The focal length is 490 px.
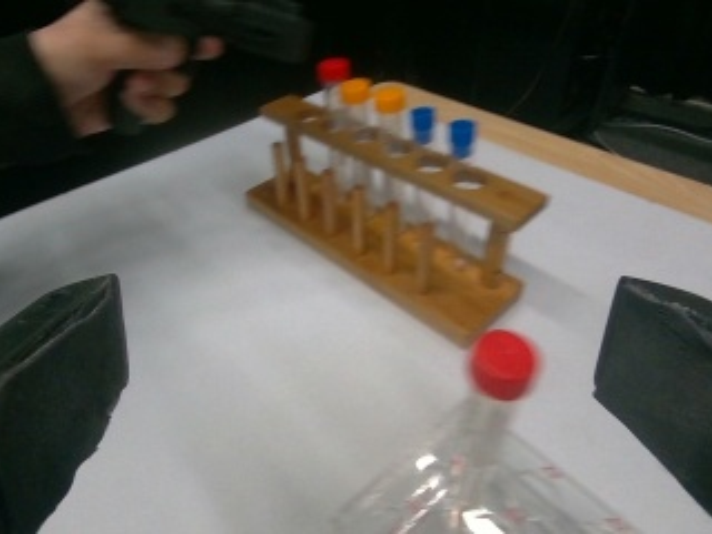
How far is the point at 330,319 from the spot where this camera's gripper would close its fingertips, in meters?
0.229

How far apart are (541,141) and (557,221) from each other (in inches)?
7.23

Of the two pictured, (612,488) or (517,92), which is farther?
(517,92)

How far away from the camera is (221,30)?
0.260 meters

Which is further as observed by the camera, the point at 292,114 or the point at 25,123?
the point at 292,114

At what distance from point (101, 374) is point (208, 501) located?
20.3 centimetres

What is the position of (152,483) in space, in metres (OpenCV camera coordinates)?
(-0.109, 0.116, 0.249)

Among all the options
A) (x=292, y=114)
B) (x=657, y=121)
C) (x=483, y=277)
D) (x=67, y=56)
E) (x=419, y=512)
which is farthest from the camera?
(x=657, y=121)

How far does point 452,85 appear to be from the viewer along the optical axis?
1712mm

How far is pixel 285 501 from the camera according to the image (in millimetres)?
245

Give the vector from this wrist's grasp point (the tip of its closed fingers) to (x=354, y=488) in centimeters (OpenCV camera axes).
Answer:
(0.1, 10.8, 13.8)

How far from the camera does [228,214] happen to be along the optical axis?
43.6 cm

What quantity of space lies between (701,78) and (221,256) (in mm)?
2138

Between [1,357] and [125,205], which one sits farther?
[125,205]

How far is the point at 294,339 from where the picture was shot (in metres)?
0.326

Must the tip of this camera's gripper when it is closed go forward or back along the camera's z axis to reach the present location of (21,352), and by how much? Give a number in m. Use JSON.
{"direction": "back", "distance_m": 0.055}

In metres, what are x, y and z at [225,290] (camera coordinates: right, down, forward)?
(-0.099, 0.018, 0.361)

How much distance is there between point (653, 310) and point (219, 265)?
1.119 ft

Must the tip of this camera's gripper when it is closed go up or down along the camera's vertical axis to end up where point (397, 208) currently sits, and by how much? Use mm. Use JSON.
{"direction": "up", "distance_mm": 44}

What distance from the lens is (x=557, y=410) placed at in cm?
28.7

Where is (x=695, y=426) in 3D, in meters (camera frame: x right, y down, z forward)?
(0.049, 0.023, 0.075)

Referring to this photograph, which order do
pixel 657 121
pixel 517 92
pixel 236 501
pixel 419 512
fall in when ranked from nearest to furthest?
1. pixel 419 512
2. pixel 236 501
3. pixel 517 92
4. pixel 657 121

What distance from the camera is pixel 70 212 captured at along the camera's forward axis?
17.42 inches

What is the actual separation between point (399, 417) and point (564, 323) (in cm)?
13.4

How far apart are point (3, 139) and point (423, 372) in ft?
0.966

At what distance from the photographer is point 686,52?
1.865 m

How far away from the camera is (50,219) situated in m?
0.437
